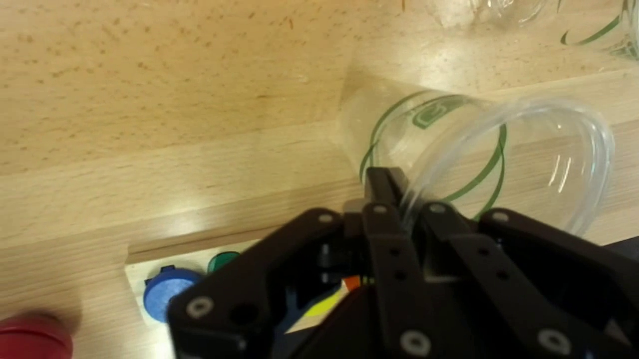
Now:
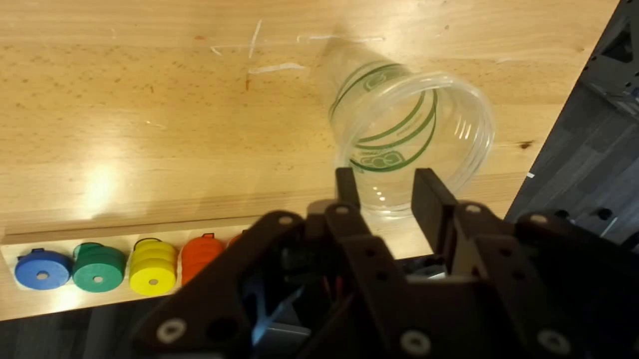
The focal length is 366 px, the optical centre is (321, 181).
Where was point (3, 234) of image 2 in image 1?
[126, 252]
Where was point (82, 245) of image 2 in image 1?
[217, 257]
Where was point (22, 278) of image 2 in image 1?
[152, 309]
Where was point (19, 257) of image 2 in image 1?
[146, 280]
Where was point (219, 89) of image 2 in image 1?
[370, 14]
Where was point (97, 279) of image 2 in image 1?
hidden
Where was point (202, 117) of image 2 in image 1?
[351, 58]
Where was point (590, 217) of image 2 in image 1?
out of view
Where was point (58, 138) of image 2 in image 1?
[185, 108]
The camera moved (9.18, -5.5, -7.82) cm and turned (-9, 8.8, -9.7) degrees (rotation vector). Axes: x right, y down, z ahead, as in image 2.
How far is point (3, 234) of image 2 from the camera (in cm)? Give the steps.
Same point in image 1: (126, 252)
Lens distortion: small
With the camera's turn undone = (126, 252) rotated by (9, -8.8, 9.7) degrees = (44, 156)
Shift in y = 156 − 234 = -78 px
Pixels from centre = 156 − 181 = -25 px
Depth = (focal length × move down − pixels from centre × move ahead) ÷ shift = (366 × (-5.5) − (-25) × (-7.82)) ÷ (-78) = (-2013 − 195.5) ÷ (-78) = -2208.5 ÷ (-78) = 28.3 cm
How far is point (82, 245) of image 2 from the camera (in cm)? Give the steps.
Same point in image 1: (217, 257)
Lens distortion: small
With the camera's turn undone = (217, 257) rotated by (9, -8.8, 9.7) degrees = (148, 177)
Shift in y = 177 − 245 = -68 px
Pixels from centre = 177 − 181 = -4 px
Depth = (focal length × move down − pixels from centre × move ahead) ÷ shift = (366 × (-5.5) − (-4) × (-7.82)) ÷ (-68) = (-2013 − 31.28) ÷ (-68) = -2044.28 ÷ (-68) = 30.1 cm
